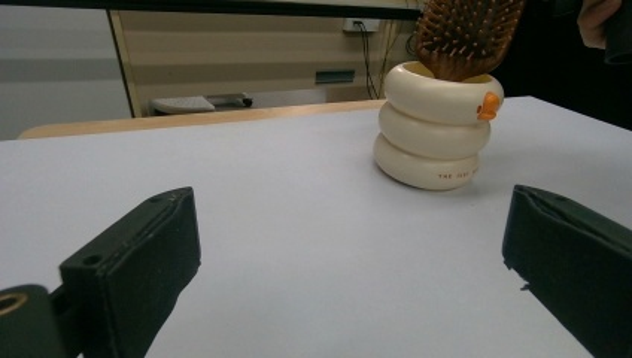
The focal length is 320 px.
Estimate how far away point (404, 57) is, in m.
1.659
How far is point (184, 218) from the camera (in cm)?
8.0
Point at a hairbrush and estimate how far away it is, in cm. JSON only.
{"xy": [465, 27], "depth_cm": 27.4}
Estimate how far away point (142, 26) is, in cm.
115.9
